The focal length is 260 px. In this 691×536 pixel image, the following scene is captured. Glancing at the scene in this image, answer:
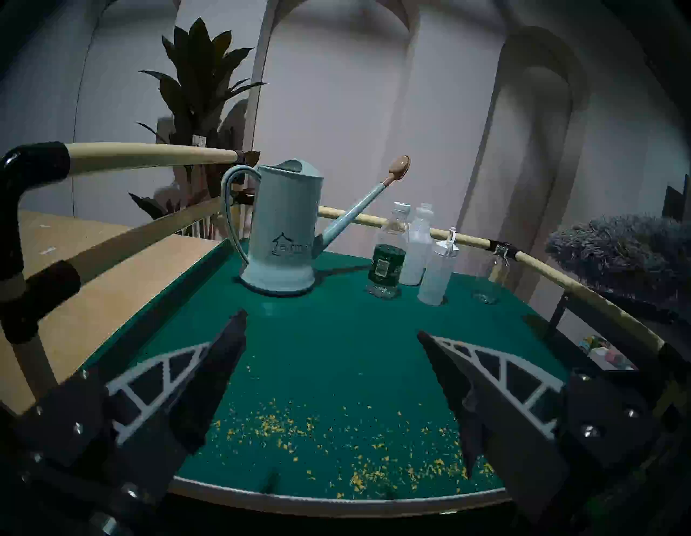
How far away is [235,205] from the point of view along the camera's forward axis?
644 mm

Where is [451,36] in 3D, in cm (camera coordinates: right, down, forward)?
(60.5, -124.0, 119.0)

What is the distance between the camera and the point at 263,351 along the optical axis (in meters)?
0.32

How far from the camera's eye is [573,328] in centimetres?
181.2

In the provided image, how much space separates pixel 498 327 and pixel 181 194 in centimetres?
157.4

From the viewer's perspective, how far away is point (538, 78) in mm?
1452

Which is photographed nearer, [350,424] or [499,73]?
[350,424]

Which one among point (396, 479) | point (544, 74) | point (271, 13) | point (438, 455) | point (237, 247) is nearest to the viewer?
point (396, 479)

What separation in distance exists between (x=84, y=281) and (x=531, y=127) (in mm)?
2276

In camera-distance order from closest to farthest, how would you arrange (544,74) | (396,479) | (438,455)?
(396,479), (438,455), (544,74)

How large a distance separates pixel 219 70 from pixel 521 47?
6.169 ft

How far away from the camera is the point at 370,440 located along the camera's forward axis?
230mm

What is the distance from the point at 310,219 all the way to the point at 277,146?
4.254ft

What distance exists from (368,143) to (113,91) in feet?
5.42

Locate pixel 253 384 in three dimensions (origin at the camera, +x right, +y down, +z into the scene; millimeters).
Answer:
(-91, 123, 265)

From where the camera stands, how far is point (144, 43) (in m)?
1.21

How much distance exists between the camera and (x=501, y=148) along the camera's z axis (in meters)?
1.61

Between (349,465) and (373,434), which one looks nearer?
(349,465)

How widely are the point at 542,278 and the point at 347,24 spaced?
208.6cm

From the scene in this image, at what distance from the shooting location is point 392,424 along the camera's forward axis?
250mm

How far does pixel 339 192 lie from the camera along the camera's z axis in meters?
1.63

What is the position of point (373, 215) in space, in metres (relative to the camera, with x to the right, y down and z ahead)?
(0.200, -0.304, 1.549)
